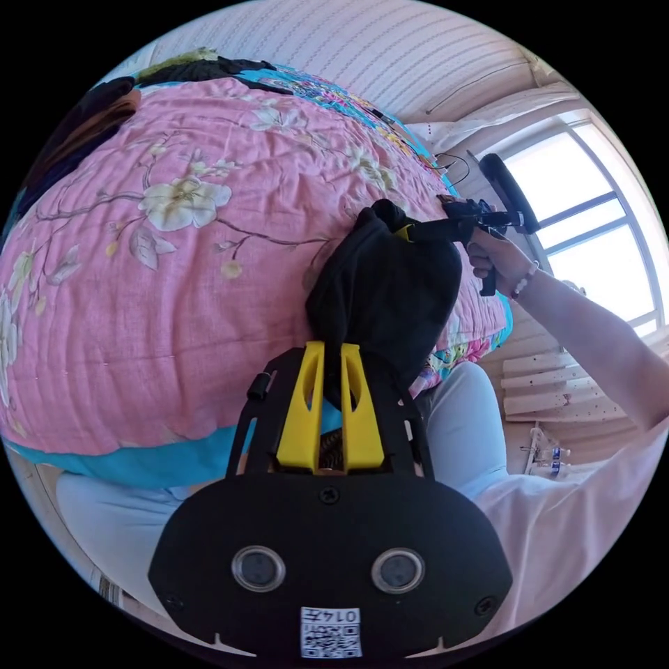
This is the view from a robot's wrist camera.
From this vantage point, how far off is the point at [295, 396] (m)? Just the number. 0.083
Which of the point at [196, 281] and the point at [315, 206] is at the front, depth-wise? point at [196, 281]
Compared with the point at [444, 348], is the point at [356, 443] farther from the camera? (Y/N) N
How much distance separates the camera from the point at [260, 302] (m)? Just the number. 0.143
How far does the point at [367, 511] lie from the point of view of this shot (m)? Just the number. 0.041
